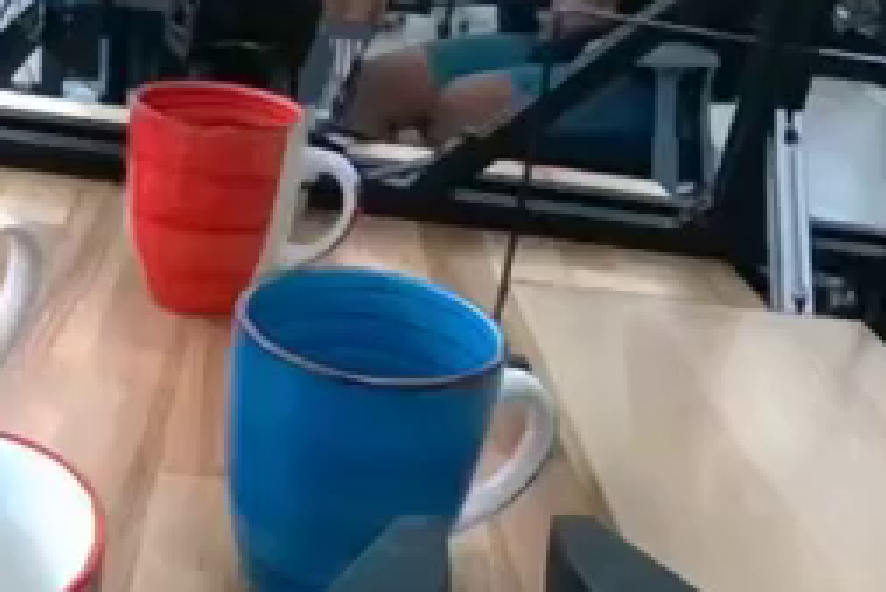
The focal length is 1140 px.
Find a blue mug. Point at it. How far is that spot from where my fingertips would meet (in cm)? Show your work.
Where the fingertips would meet: pixel (512, 568), depth ≈ 11.0 cm
Blue mug: pixel (365, 432), depth ≈ 33.5 cm
Forward = object depth - fingertip depth = 33.5 - 11.0 = 22.5 cm
Right of the fingertips ≈ -2.2 cm
Down from the fingertips ≈ -0.1 cm
Distance = √(forward² + right² + down²) = √(22.5² + (-2.2)² + (-0.1)²) = 22.6 cm
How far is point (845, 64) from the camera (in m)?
0.78
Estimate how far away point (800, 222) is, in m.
0.74
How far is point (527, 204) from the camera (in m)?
0.79
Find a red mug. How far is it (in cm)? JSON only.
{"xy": [218, 187], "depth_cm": 54.2}
